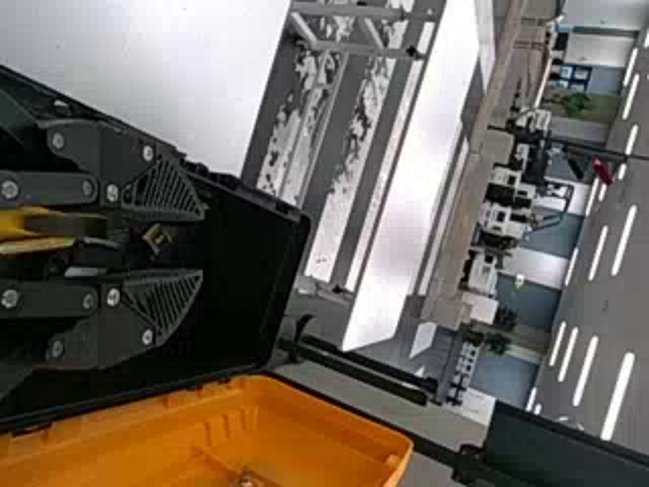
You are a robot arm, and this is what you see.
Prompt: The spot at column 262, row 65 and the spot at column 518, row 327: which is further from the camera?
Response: spot at column 518, row 327

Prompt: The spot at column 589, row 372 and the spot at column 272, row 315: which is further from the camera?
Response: spot at column 589, row 372

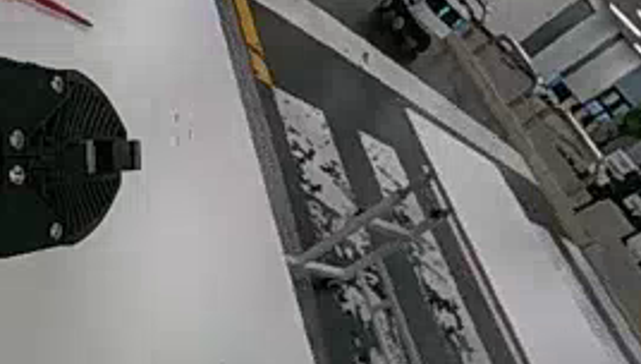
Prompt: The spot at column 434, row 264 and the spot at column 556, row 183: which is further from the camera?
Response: spot at column 556, row 183

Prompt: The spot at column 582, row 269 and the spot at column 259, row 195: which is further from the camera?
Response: spot at column 582, row 269

